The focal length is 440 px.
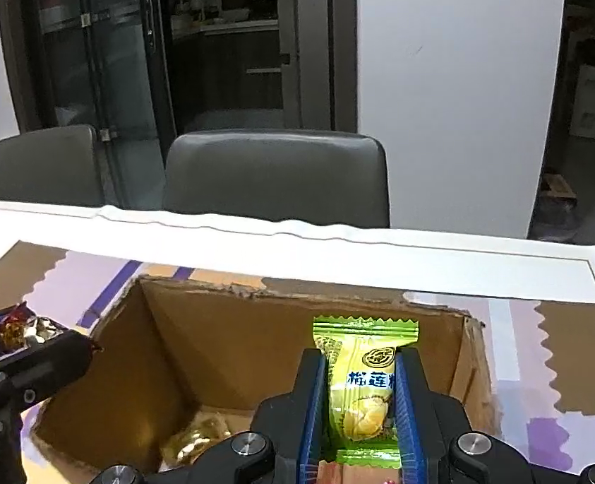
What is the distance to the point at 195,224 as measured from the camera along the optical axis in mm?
664

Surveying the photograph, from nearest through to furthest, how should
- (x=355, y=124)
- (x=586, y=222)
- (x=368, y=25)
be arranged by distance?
(x=368, y=25)
(x=355, y=124)
(x=586, y=222)

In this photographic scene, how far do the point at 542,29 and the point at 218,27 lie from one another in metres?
2.779

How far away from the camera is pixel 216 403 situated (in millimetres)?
360

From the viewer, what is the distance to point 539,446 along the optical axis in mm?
298

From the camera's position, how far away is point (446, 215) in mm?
1396

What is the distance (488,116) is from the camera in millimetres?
1173

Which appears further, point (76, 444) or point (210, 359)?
point (210, 359)

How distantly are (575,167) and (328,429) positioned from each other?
2950mm

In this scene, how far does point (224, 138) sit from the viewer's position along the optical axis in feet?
2.247

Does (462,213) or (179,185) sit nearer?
(179,185)

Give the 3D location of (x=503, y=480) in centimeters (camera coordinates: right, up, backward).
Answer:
(3.4, -4.1, -6.0)

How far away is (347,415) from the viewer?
0.106m

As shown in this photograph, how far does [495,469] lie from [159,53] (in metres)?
1.653

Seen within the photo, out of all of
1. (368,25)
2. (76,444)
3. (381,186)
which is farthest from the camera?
(368,25)

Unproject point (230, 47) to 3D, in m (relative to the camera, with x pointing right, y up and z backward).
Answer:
(-0.573, 1.541, -3.227)

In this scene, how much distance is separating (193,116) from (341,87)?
2.467 meters

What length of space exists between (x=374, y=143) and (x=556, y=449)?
1.556ft

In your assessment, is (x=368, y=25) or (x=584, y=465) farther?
(x=368, y=25)

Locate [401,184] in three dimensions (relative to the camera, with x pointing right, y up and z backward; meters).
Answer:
(0.335, 0.189, -1.381)

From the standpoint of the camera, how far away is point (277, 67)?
3.216 meters

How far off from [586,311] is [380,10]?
1005mm

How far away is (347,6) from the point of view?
3.658 ft
